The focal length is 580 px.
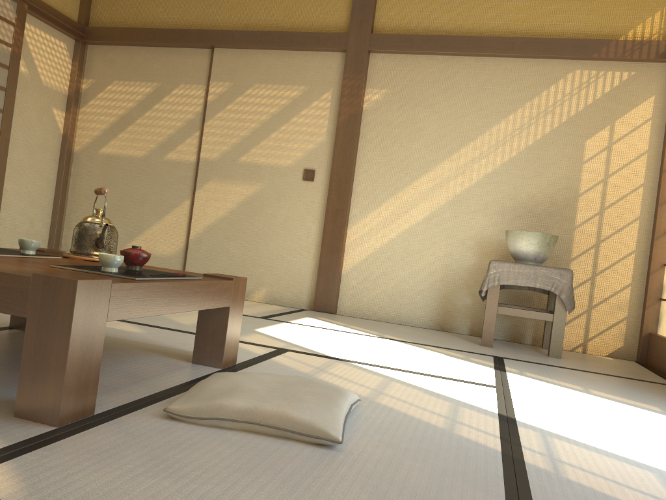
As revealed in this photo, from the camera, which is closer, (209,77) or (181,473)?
(181,473)

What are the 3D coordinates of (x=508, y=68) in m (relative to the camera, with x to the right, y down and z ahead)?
(1.40, -1.44, 4.59)

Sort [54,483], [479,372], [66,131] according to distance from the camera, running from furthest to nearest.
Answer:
[66,131] → [479,372] → [54,483]

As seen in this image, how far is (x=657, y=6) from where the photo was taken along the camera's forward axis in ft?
14.2

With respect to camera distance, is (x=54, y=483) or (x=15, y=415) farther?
(x=15, y=415)

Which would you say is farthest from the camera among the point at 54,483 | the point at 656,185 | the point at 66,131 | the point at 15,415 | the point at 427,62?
the point at 66,131

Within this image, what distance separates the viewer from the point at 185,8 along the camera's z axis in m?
5.36

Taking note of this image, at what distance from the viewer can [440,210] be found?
15.4 feet

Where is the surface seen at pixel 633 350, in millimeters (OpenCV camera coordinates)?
(2230, 745, 4275)

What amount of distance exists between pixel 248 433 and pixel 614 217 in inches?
148

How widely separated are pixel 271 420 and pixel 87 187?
4.77 m

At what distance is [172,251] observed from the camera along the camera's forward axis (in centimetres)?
532

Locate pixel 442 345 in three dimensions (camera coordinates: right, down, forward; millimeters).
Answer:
(703, 611, 3701)

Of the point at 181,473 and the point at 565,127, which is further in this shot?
the point at 565,127

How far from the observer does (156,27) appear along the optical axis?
17.8 feet

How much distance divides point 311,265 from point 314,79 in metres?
1.62

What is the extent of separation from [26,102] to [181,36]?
58.7 inches

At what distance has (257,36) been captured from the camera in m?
5.09

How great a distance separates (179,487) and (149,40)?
508cm

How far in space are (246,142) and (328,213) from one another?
3.37 feet

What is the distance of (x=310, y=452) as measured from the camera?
1406 mm

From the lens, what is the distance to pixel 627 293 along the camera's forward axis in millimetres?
4301

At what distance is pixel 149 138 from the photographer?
543 centimetres
